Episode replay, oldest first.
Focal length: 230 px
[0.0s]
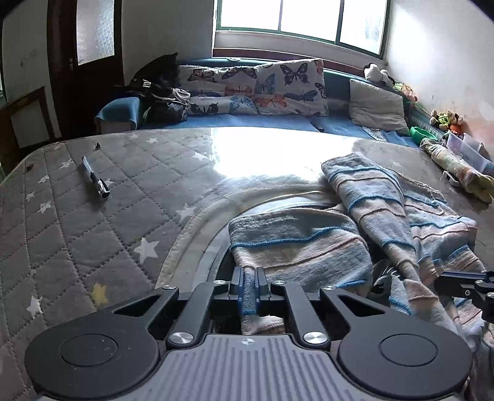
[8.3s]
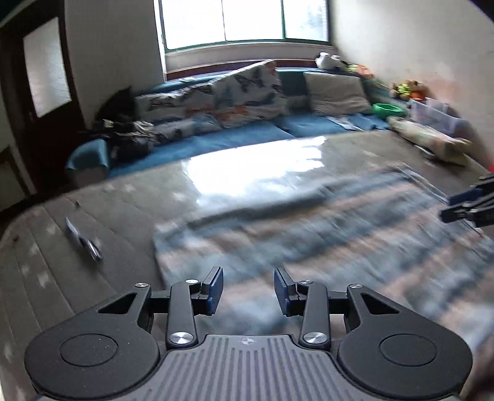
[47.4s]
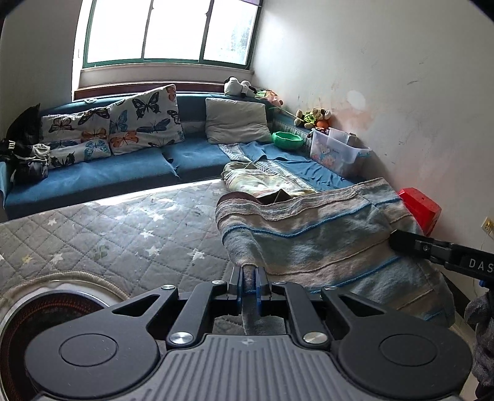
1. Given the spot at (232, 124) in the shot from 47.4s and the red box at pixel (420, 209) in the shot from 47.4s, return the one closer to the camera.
The red box at pixel (420, 209) in the shot from 47.4s.
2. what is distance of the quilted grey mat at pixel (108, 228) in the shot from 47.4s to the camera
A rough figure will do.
343 millimetres.
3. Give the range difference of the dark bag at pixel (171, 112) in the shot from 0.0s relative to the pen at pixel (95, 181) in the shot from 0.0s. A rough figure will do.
923 millimetres.
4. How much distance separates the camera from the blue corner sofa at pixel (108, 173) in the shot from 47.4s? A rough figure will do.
1102 millimetres.
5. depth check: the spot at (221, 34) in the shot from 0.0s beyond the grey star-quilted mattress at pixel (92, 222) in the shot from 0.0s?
Yes.
